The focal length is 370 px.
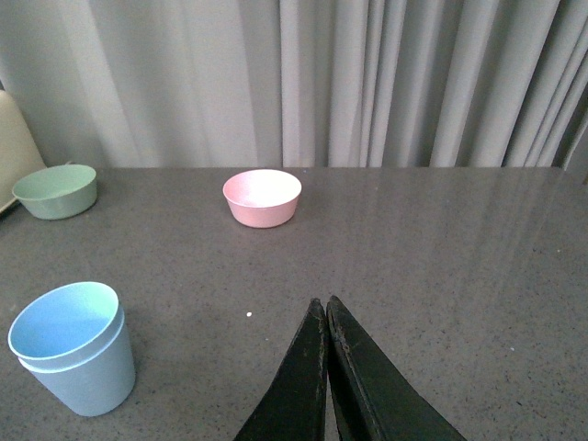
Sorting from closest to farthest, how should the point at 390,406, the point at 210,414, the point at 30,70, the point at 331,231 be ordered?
the point at 390,406 < the point at 210,414 < the point at 331,231 < the point at 30,70

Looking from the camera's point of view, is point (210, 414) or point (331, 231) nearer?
point (210, 414)

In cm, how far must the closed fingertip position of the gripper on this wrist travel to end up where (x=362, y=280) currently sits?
36.9

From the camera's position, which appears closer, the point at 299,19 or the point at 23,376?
the point at 23,376

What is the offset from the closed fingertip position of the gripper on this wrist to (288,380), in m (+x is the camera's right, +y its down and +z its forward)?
(-0.009, 0.007, -0.032)

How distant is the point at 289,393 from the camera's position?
2.55 inches

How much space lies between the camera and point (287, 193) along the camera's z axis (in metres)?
0.606

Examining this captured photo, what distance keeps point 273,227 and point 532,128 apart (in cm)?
52.1

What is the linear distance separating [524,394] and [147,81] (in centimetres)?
71.1

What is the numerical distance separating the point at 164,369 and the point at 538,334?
38.9 cm

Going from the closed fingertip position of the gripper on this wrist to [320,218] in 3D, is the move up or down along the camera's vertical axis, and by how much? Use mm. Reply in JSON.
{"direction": "up", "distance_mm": 33}

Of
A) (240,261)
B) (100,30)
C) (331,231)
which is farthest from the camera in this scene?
(100,30)

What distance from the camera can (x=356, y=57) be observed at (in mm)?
598

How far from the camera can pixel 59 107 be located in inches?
27.30

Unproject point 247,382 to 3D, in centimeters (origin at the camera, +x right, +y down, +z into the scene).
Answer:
(-4.4, 14.7, 34.0)

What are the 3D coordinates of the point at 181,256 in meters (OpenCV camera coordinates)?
(-0.153, 0.044, 0.497)

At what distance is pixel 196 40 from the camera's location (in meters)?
0.609

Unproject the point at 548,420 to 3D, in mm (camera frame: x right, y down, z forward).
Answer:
(218, 168, 311)

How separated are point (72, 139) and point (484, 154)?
825 mm

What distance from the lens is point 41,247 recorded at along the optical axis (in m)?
0.514

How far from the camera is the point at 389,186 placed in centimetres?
67.1

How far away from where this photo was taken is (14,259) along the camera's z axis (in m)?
0.491

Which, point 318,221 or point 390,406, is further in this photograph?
point 318,221

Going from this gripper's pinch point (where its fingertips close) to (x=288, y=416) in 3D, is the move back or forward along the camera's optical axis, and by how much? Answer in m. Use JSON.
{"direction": "back", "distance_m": 0.040}

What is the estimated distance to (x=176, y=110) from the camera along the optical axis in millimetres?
696

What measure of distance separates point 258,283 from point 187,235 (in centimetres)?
15.2

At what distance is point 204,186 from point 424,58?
17.54 inches
